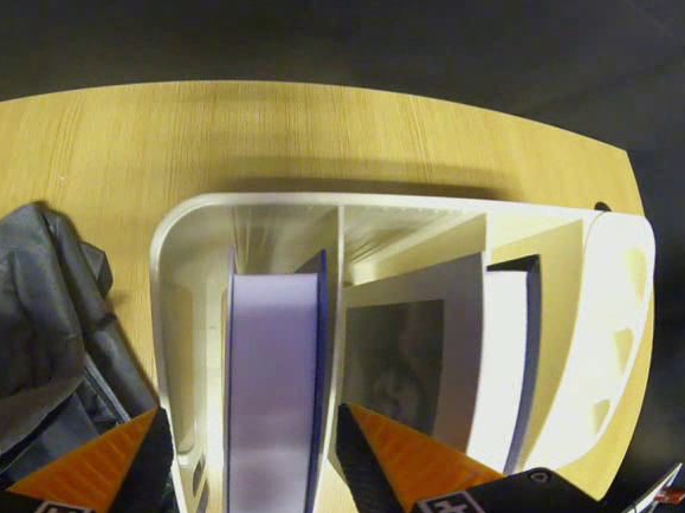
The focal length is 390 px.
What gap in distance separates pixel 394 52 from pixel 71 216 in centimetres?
36.8

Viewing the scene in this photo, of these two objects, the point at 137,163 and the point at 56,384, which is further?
the point at 137,163

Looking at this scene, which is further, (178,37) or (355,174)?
(355,174)

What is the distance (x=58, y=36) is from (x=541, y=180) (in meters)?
0.555

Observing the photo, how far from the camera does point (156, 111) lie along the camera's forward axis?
337 mm

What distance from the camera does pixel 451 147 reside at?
1.362 ft

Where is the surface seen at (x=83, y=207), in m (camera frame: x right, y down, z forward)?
(-0.247, -0.057, 0.302)

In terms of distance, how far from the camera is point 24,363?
0.215 m

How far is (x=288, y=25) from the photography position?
0.883ft

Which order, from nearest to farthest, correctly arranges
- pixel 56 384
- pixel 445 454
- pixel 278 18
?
pixel 445 454 < pixel 56 384 < pixel 278 18

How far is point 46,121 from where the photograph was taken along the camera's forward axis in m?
0.300

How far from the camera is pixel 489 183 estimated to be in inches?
16.59

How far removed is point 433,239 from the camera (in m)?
0.241

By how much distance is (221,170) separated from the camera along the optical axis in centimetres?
34.7

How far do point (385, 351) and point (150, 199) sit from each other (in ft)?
0.876

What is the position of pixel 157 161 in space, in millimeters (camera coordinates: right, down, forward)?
(-177, -110, 331)

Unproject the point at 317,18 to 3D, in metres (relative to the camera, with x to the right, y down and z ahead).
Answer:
(-0.004, -0.224, 0.258)

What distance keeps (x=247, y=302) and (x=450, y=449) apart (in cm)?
8.9

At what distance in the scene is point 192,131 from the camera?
344 millimetres

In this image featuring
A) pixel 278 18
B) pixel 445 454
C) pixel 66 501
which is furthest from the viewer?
pixel 278 18

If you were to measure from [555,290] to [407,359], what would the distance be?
0.134 m

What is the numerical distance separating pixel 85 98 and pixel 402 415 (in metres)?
0.450
